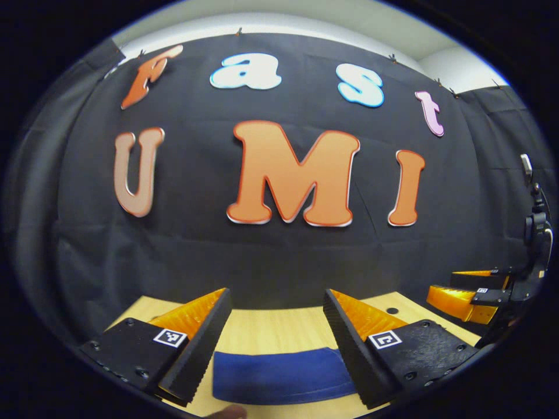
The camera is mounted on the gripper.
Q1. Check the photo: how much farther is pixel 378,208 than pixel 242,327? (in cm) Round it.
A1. about 15 cm

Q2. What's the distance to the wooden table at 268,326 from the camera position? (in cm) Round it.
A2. about 50 cm

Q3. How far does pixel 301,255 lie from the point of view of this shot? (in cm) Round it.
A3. about 59 cm

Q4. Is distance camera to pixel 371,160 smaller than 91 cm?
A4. yes

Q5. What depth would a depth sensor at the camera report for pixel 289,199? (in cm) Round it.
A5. about 52 cm

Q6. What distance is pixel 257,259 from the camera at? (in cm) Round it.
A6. about 56 cm

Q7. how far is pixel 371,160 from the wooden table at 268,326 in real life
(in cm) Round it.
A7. about 72 cm

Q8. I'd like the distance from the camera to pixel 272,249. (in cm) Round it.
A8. about 56 cm

